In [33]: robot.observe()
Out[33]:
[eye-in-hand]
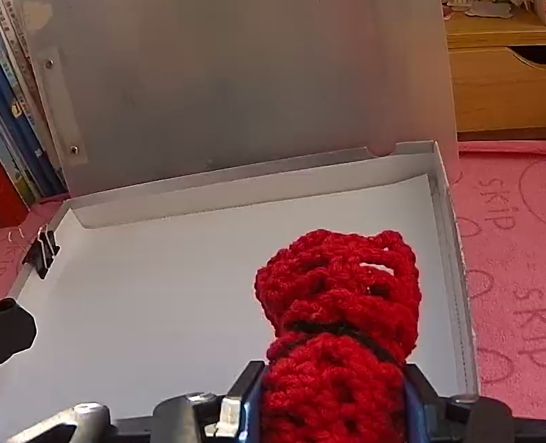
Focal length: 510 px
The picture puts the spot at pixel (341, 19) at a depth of 12.6 inches.
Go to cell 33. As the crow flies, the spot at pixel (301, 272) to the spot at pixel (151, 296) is 8.4 inches.
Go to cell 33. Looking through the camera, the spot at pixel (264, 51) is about 13.6 inches away.
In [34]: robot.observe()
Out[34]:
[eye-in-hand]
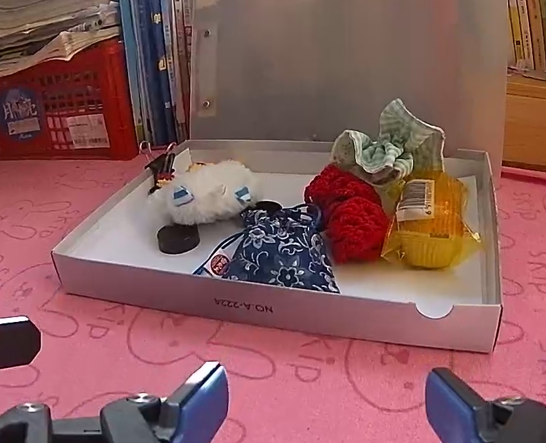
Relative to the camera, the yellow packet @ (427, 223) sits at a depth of 12.4 inches.
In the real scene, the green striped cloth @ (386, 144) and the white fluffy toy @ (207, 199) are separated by 5.5 inches, point to point.
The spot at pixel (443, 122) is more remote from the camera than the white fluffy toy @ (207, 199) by 2.5 inches.
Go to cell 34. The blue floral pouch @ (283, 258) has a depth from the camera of 12.4 inches.
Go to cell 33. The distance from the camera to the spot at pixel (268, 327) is 11.4 inches.
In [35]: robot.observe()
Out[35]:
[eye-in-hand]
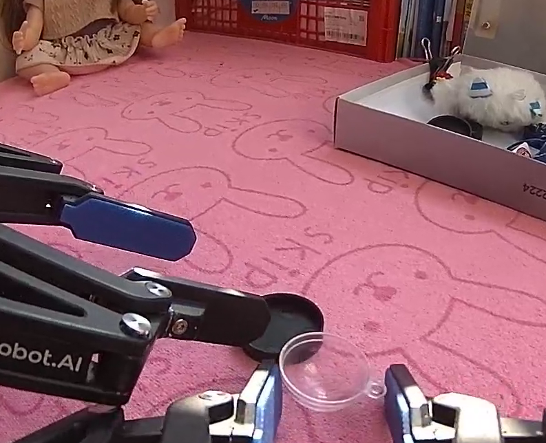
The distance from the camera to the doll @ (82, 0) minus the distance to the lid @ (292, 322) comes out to 13.5 inches.
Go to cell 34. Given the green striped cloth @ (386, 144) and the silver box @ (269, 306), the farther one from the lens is the green striped cloth.
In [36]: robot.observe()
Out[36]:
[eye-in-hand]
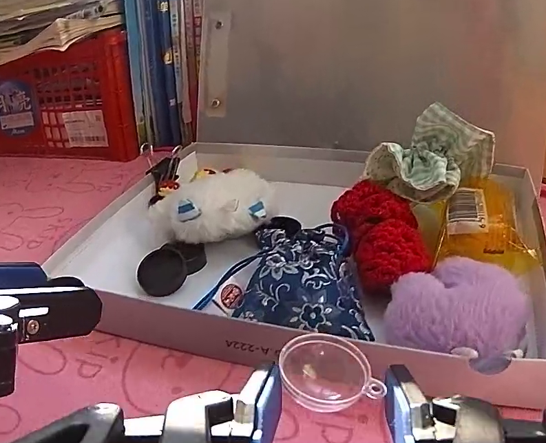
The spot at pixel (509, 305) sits 9.3 inches from the camera.
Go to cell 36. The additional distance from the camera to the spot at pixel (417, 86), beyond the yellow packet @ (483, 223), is 5.2 inches.
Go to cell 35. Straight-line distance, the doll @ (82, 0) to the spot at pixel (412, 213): 19.0 inches.
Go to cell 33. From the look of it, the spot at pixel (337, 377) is 4.5 inches from the camera.
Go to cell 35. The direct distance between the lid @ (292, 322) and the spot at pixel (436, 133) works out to 6.1 inches.
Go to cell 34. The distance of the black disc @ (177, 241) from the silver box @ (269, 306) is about 4.8 inches.
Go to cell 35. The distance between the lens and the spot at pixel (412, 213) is 10.6 inches.
